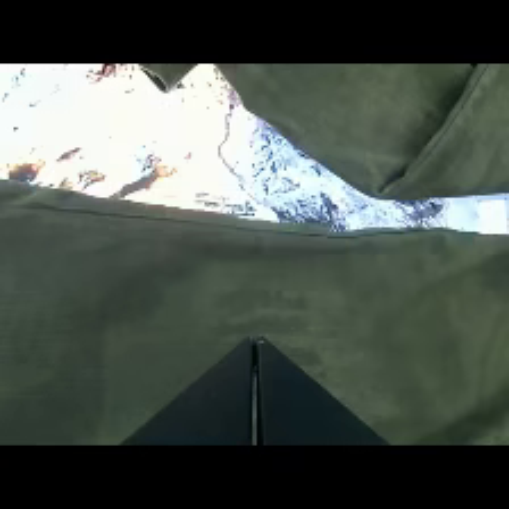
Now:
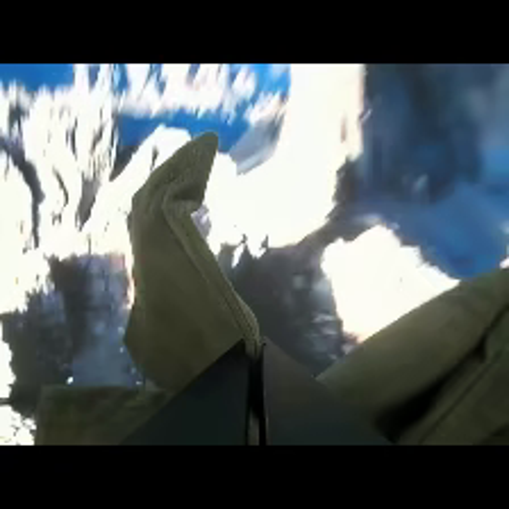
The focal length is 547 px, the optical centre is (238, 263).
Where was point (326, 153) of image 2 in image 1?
out of view
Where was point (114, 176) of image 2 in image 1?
out of view
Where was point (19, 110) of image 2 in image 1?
out of view
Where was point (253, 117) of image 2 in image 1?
out of view
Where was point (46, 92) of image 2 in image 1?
out of view
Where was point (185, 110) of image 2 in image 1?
out of view
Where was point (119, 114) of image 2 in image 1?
out of view
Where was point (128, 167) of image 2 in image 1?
out of view
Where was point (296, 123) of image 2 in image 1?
out of view
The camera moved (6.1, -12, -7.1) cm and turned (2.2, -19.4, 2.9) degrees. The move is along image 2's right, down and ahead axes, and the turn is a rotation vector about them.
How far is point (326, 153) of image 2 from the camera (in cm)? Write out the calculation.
In image 1: out of view, so can't triangulate
Depth ~ 51.0 cm
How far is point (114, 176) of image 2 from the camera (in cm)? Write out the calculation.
In image 1: out of view, so can't triangulate
Depth ~ 51.1 cm
